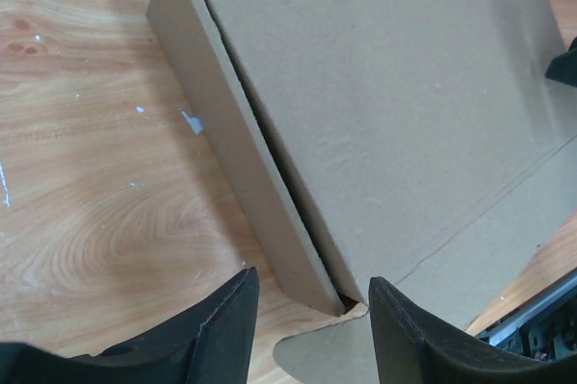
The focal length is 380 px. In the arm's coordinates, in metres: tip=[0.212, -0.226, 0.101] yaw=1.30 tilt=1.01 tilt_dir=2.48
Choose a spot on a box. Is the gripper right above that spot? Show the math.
Box: pixel (395, 140)
Where the gripper would land: (234, 266)
Gap right in the image: about 0.057 m
Gap up in the image: about 0.070 m
Image right, in the arm's axes = (cos(yaw), sin(yaw)) = (cos(1.30), sin(1.30)) = (0.267, 0.964)
Image up, in the arm's axes = (-sin(yaw), cos(yaw)) = (-0.964, 0.267)
Move = gap right * image right + gap up * image up = 0.057 * (0.267, 0.964) + 0.070 * (-0.964, 0.267) = (-0.052, 0.074) m
Target = tip + move = (0.212, -0.226) + (-0.052, 0.074) = (0.160, -0.152) m
Length of the move = sqrt((-0.052)^2 + 0.074^2) = 0.090 m
Lined up (within 0.02 m)? 0.090 >= 0.02, so no
